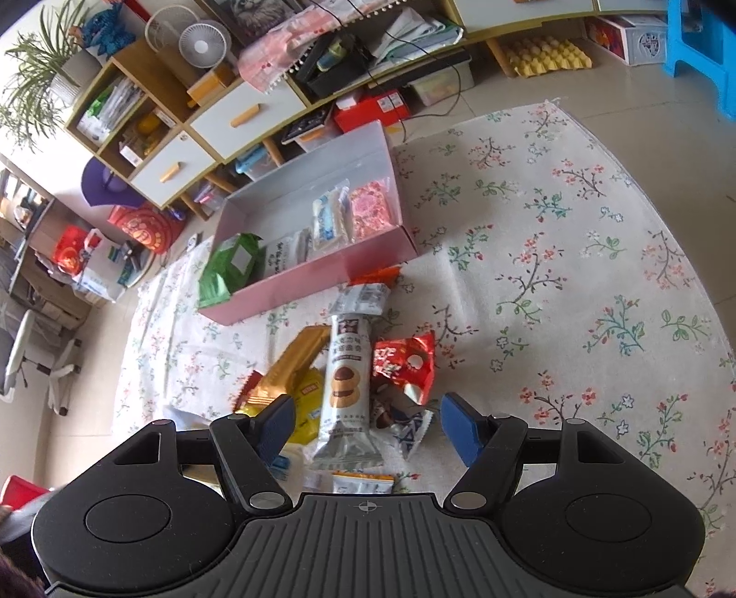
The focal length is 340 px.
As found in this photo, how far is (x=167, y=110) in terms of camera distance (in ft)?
2.627

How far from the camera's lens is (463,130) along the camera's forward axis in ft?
1.128

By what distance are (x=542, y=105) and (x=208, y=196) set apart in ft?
3.994

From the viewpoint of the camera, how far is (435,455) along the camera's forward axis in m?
0.214

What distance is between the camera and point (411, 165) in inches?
13.95

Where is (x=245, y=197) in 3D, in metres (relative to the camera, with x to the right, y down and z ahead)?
(-0.170, -0.165, 0.431)

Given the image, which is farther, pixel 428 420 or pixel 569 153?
pixel 569 153

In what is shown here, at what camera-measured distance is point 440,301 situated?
265mm

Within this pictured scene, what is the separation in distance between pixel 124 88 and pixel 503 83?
1.180 m

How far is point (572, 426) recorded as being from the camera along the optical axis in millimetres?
79

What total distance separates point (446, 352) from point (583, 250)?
0.135 metres

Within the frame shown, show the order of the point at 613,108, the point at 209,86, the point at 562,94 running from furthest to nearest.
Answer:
the point at 209,86
the point at 562,94
the point at 613,108

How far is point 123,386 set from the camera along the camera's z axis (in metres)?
0.452

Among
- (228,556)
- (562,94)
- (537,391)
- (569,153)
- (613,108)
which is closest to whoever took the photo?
(228,556)

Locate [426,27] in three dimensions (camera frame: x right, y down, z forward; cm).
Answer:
(15.6, -79.5, 68.5)

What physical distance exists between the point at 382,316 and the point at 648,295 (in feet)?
0.695

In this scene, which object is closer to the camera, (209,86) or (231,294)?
(231,294)

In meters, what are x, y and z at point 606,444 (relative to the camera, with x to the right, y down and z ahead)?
(0.060, 0.032, 0.068)

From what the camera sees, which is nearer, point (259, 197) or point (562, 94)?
point (259, 197)

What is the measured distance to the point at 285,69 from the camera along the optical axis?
0.761 meters

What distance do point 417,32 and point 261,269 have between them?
32.92 inches

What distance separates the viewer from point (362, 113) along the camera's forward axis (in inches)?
35.99

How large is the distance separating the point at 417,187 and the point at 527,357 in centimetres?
20.9
